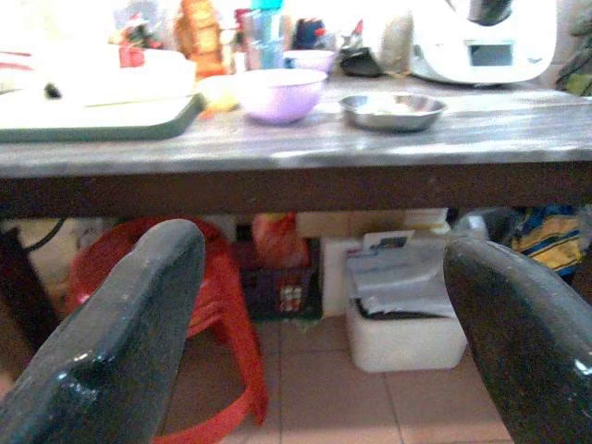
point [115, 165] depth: 43.4 centimeters
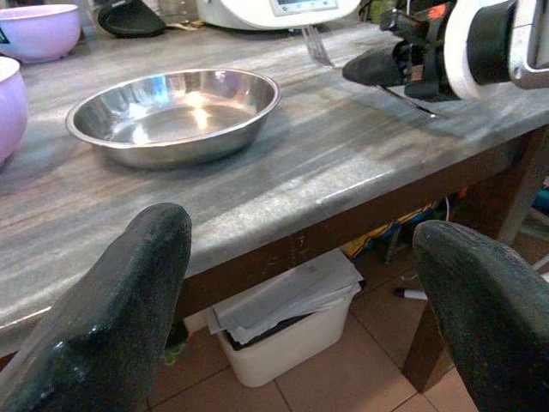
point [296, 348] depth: 79.1 centimeters
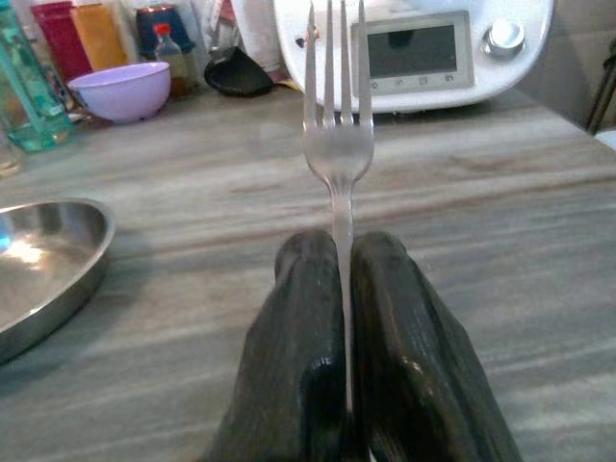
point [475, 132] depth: 36.3 centimeters
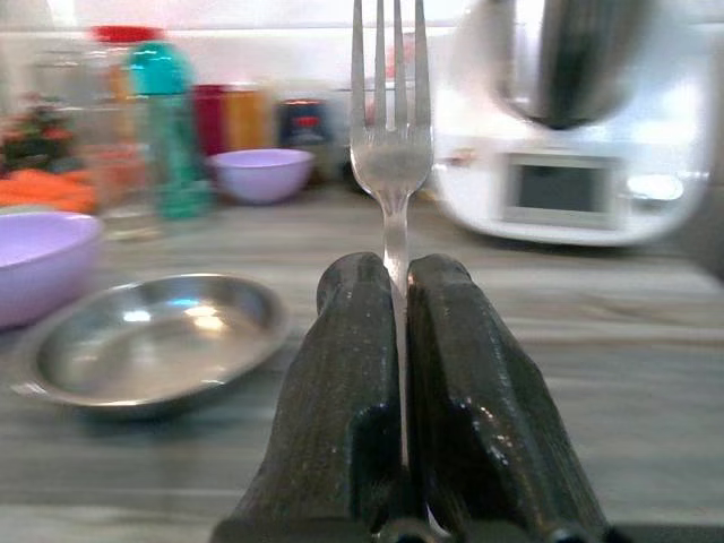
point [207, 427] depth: 24.3 centimeters
